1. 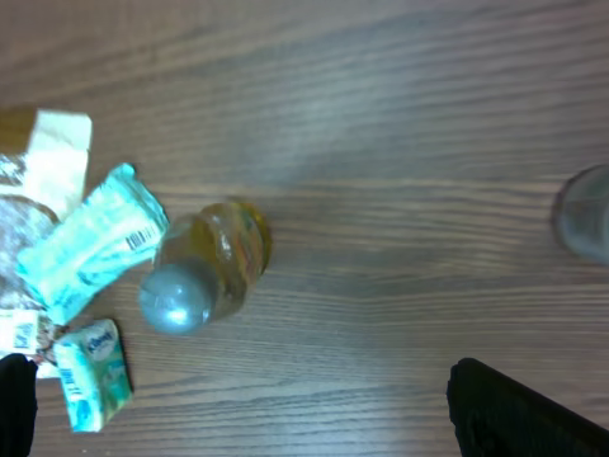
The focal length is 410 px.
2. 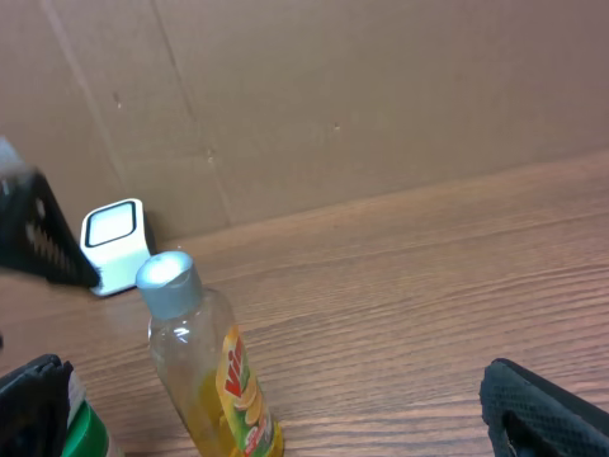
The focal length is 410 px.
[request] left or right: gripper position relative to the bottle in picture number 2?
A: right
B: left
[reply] A
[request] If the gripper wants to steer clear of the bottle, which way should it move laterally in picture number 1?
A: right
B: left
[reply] B
